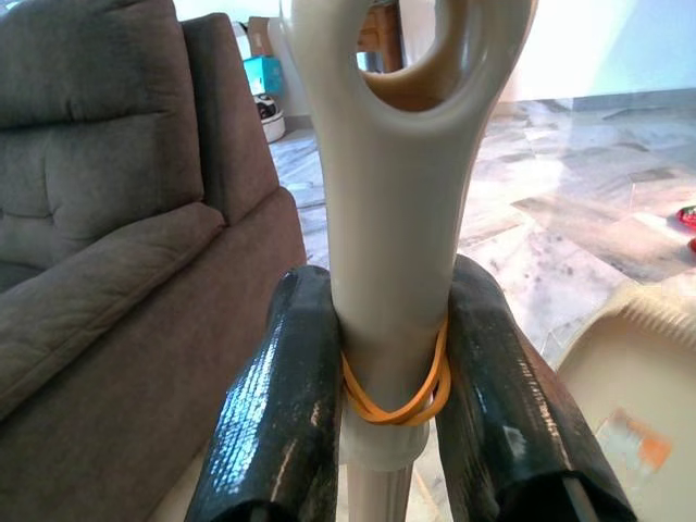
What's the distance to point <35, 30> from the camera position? 80.7 centimeters.
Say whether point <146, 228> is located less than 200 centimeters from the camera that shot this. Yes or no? Yes.
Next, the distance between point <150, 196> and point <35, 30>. 35.4 centimeters.
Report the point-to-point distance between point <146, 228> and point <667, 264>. 136.4 centimeters.
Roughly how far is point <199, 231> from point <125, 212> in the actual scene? 14.2 centimeters.
